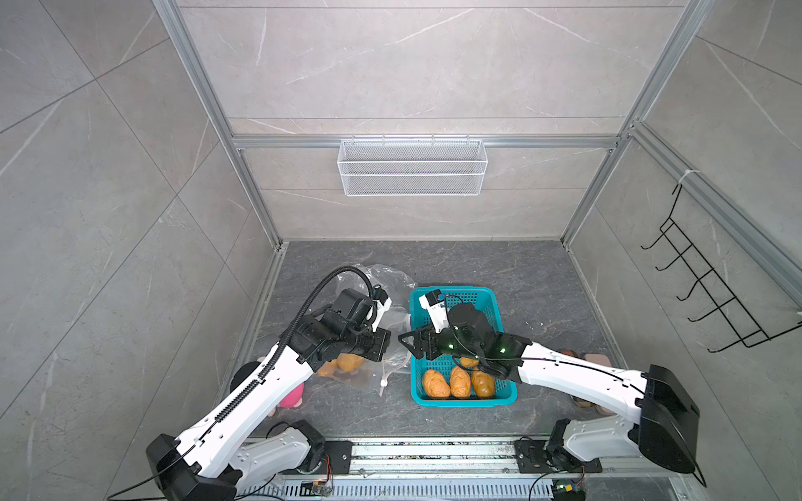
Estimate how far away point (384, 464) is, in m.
0.744
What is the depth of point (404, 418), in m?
0.813
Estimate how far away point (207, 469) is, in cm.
38.2
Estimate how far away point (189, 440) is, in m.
0.396
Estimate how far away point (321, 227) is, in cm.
122.5
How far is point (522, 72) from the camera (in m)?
0.809
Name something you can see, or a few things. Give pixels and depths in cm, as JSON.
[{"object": "black wire hook rack", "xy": [674, 234], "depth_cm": 78.8}, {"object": "metal base rail", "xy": [379, 469], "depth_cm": 74.3}]
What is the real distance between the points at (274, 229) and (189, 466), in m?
0.956
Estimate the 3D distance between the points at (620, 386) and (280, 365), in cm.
50.6
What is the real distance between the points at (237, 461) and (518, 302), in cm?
88.3
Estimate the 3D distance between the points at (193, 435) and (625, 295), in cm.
114.8
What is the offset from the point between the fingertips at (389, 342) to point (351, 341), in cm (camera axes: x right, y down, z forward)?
-6.1, -4.1, -15.5
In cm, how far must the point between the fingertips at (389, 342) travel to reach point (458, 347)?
17.6
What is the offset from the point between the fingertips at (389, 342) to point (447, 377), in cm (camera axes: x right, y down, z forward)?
15.2, 11.8, 9.7
